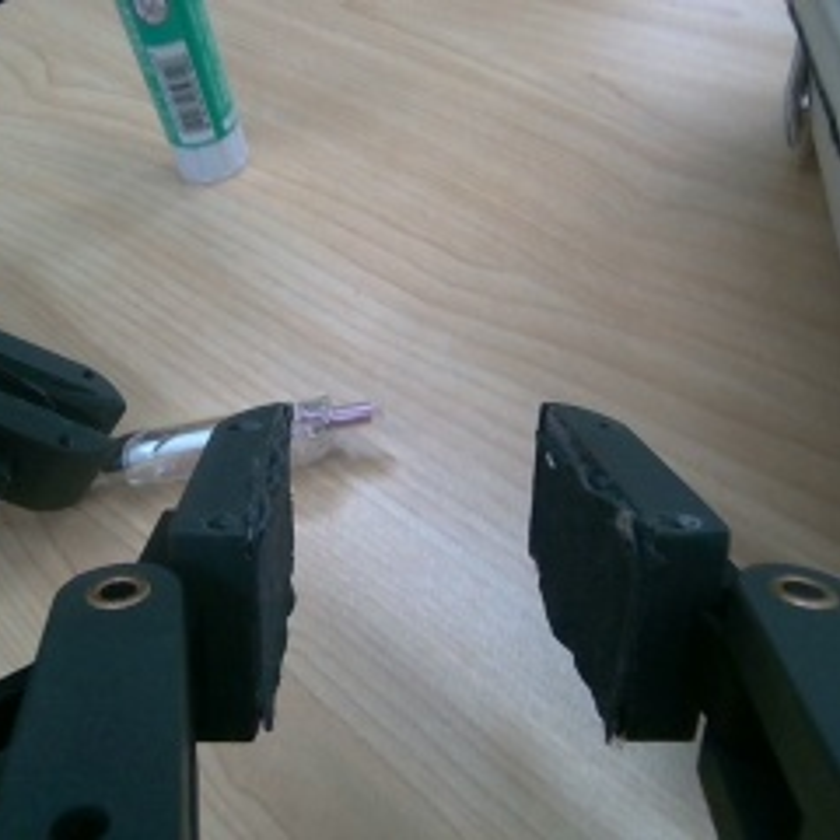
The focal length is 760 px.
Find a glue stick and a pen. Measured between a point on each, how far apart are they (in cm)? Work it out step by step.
Glue stick: at (180, 85), depth ~ 23.0 cm
Pen: at (313, 421), depth ~ 18.2 cm
Difference across the image ~ 11.0 cm
Depth difference = 23.0 - 18.2 = 4.8 cm
Straight-line distance = sqrt(difference across the image**2 + depth difference**2) = sqrt(11.0**2 + 4.8**2) = 12.0 cm
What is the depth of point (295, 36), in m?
0.309
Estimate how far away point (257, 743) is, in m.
0.150
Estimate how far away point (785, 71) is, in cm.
24.8
